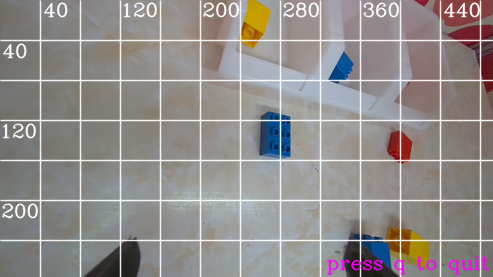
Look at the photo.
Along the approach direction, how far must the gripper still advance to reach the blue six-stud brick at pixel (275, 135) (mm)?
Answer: 155
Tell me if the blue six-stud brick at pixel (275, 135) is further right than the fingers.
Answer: yes
